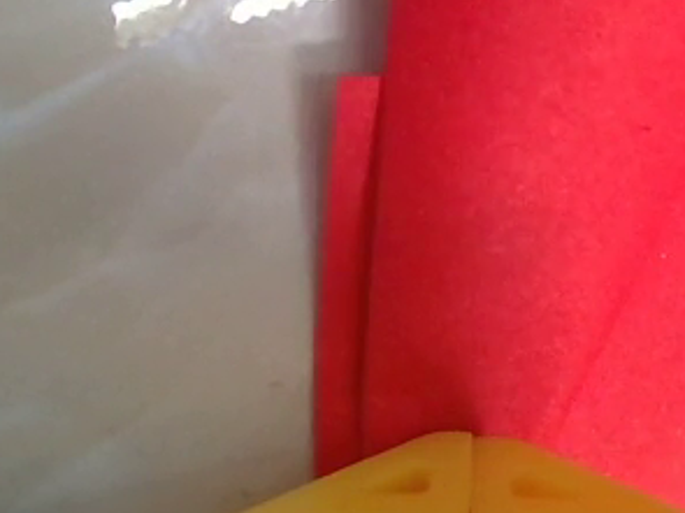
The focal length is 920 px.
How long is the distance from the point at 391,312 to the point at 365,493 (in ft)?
0.052

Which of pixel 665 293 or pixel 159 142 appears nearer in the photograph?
pixel 159 142

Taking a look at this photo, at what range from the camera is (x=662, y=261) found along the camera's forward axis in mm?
99

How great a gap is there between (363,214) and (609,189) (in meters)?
0.025

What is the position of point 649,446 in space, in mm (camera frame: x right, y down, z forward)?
(35, 22, 104)

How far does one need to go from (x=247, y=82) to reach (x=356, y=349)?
0.088ft

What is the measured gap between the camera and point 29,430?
0.080 m

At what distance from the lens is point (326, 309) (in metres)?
0.087

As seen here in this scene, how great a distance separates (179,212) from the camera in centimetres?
8.0

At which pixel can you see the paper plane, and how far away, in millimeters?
[667, 49], 88 millimeters

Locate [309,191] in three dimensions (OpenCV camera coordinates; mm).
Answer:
(-3, -6, 84)

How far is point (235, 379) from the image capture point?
0.086 meters

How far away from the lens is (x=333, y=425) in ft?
0.294

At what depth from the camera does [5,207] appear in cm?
7.4

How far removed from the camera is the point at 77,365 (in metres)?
0.080

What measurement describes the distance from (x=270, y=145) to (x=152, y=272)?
0.015 m
